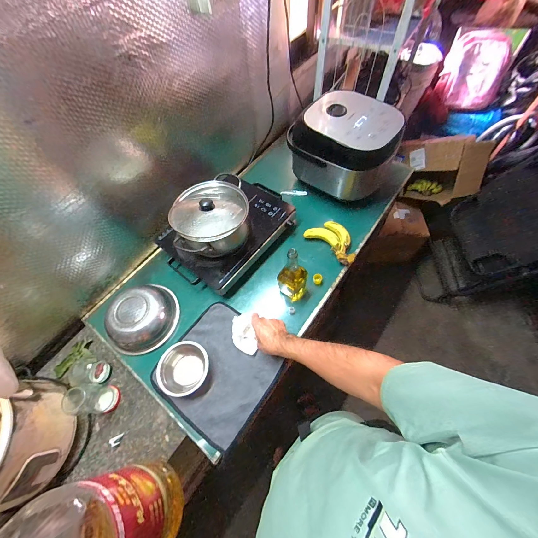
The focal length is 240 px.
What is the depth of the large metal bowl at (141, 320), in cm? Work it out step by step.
Edges: (103, 319), (178, 319)
True size ≈ 21.8 cm
Apparent size = 178 − 103 = 75 px
Depth = focal length × true size ÷ apparent size = 240 × 21.8 ÷ 75 = 69.8 cm
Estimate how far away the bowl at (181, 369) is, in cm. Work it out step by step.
Edges: (181, 341), (181, 397)
True size ≈ 14.9 cm
Apparent size = 397 − 341 = 56 px
Depth = focal length × true size ÷ apparent size = 240 × 14.9 ÷ 56 = 63.9 cm
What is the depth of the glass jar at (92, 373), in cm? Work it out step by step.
Edges: (67, 373), (112, 369)
True size ≈ 12.0 cm
Apparent size = √((112 − 67)² + (373 − 369)²) = 45 px
Depth = focal length × true size ÷ apparent size = 240 × 12.0 ÷ 45 = 64.0 cm
